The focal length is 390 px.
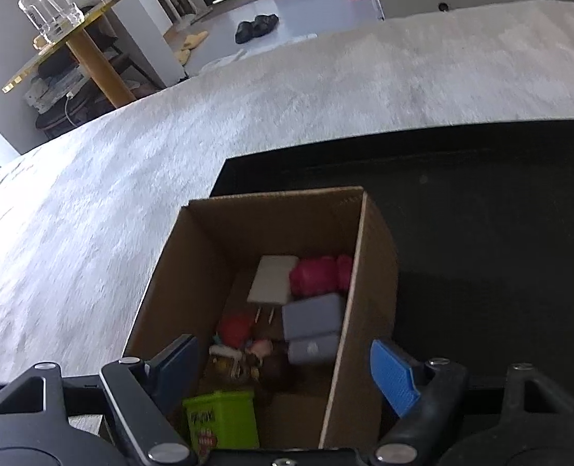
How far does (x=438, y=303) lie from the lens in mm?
266

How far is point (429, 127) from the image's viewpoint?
1.072 ft

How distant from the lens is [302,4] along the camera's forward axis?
6.667 ft

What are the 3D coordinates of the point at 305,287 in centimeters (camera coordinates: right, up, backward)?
(1.4, -3.9, -27.8)

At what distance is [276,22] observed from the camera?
1955 mm

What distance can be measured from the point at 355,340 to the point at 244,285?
0.502 ft

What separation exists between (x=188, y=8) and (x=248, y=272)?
319.0 centimetres

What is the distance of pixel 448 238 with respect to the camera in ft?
0.96

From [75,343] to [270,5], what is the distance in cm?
245.1

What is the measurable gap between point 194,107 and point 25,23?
1545 millimetres

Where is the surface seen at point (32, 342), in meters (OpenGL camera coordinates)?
(-0.359, -0.151, -0.443)

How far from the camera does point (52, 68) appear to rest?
142.5 cm

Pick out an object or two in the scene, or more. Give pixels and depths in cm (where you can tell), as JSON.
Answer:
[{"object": "pale fuzzy cover", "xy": [273, 104], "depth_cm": 54.8}, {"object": "glass jar", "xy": [50, 9]}, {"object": "white charger", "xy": [271, 279], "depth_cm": 30.4}, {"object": "open cardboard box", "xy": [190, 259], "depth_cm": 29.2}, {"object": "black tray", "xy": [507, 219], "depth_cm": 28.0}, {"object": "grey block", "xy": [311, 318], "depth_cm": 24.3}]

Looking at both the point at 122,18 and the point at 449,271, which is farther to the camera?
the point at 122,18

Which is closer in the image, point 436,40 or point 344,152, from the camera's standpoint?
point 344,152

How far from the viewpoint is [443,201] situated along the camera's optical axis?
1.036 ft

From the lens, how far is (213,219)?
0.965 ft

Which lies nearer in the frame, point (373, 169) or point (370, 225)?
point (370, 225)
